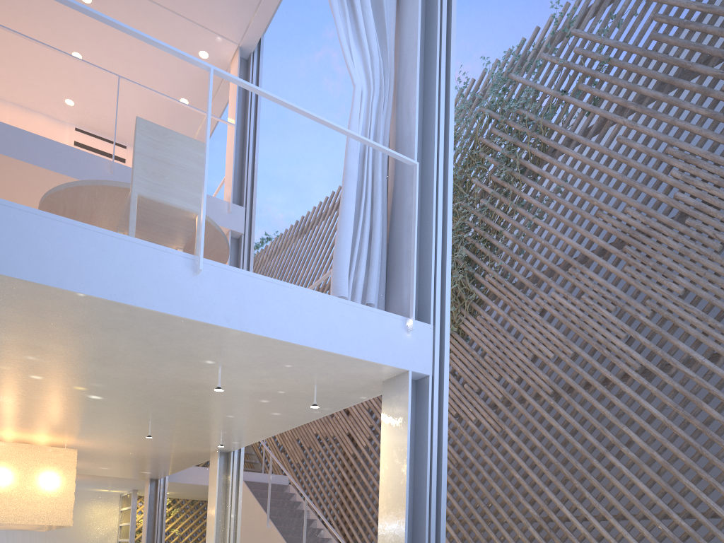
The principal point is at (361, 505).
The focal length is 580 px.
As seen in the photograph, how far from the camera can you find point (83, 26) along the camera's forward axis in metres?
3.47

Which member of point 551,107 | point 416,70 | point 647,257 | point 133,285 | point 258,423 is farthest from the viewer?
point 551,107

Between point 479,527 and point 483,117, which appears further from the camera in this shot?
point 479,527

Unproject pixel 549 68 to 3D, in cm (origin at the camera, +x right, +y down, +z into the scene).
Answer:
(120, -281, 374)

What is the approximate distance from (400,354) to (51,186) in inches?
100

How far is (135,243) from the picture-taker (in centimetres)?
138

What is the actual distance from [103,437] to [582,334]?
273 centimetres

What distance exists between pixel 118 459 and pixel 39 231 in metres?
2.82

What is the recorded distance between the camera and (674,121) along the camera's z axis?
301cm

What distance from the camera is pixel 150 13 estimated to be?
133 inches

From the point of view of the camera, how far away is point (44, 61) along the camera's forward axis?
373 centimetres

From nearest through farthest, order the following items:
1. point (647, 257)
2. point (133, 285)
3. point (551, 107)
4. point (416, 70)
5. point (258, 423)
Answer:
point (133, 285) < point (416, 70) < point (258, 423) < point (647, 257) < point (551, 107)

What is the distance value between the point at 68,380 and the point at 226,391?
1.77 ft

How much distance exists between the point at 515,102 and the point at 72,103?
120 inches

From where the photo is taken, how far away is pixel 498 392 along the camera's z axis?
380 centimetres

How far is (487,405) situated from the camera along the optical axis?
3875mm

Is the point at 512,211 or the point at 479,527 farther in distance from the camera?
the point at 479,527

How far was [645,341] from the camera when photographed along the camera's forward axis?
3.05 m

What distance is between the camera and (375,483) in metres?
4.73

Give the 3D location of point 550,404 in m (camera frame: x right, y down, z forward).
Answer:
(1.13, -0.61, 3.48)

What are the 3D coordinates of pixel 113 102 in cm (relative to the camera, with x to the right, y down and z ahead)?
(-173, -281, 406)

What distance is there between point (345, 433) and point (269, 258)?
284cm
